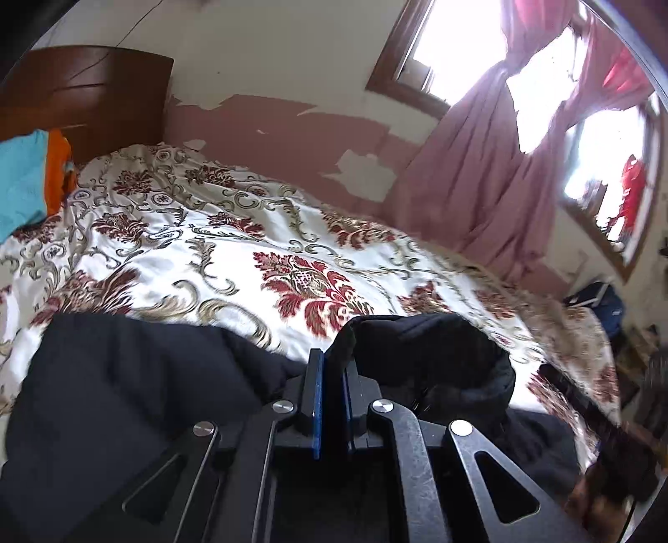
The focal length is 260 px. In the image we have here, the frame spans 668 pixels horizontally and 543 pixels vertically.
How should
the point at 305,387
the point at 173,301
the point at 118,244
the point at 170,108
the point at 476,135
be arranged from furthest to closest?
the point at 170,108 → the point at 476,135 → the point at 118,244 → the point at 173,301 → the point at 305,387

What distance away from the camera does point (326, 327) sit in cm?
27.8

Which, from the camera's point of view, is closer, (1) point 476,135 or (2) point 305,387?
(2) point 305,387

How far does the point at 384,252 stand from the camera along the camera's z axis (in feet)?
1.989

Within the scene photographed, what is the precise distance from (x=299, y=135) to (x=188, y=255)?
782mm

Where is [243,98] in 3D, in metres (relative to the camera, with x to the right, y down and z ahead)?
(-0.351, -0.775, 0.782)

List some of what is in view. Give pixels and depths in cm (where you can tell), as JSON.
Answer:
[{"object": "dark blue bag", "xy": [601, 301]}, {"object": "wall", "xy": [292, 125], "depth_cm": 82.4}, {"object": "large black garment", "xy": [125, 376]}, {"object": "bed", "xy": [234, 251], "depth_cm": 31.8}, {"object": "brown wooden headboard", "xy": [92, 96]}]

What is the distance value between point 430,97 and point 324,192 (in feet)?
1.857

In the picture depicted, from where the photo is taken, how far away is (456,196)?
2.566 ft

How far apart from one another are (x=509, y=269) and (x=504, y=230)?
6.45 inches

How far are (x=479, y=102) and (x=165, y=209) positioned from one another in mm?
1033

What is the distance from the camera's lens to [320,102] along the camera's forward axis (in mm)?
764

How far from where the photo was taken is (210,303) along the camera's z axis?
0.235m

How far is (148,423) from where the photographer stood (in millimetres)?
88

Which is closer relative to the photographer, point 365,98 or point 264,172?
point 365,98

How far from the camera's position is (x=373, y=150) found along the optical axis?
82.5cm

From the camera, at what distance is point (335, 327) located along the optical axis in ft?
0.937

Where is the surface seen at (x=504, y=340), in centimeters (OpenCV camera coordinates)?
(37.7, 10.8, 45.7)
